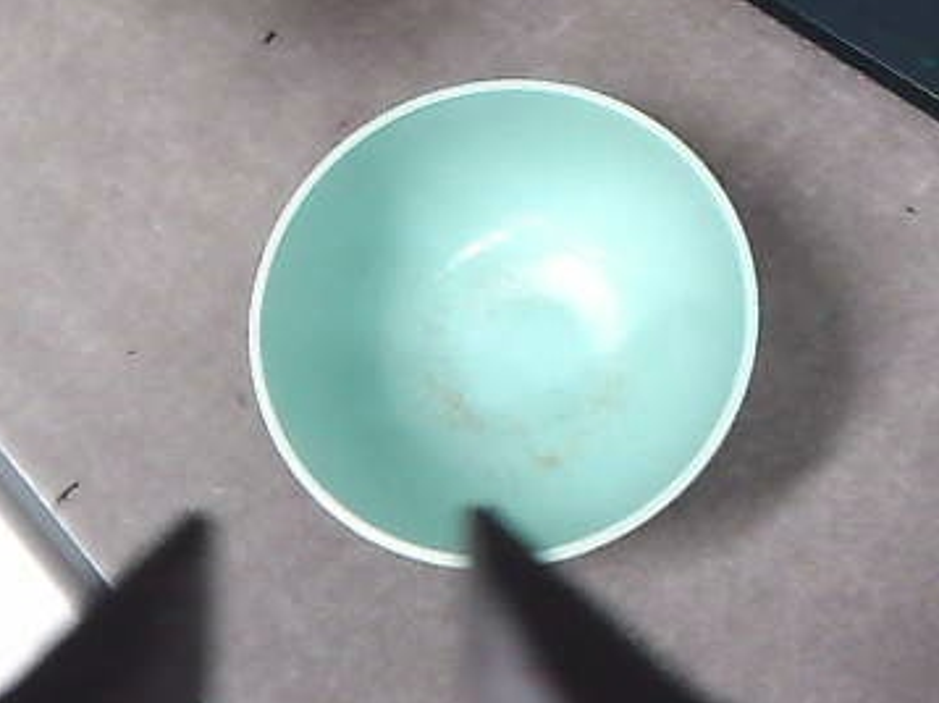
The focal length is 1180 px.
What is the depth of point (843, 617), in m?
0.285
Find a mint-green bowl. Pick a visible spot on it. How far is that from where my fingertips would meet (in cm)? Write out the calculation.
Where the fingertips would meet: at (342, 547), depth ≈ 12.3 cm
Mint-green bowl: at (502, 318), depth ≈ 33.0 cm
Forward = object depth − fingertip depth = 33.0 − 12.3 = 20.7 cm
Right of the fingertips ≈ 4.6 cm
Down from the fingertips ≈ -1.4 cm
Total distance = √(forward² + right² + down²) = √(20.7² + 4.6² + (-1.4)²) = 21.3 cm
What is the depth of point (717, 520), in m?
0.301
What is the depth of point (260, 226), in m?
0.366
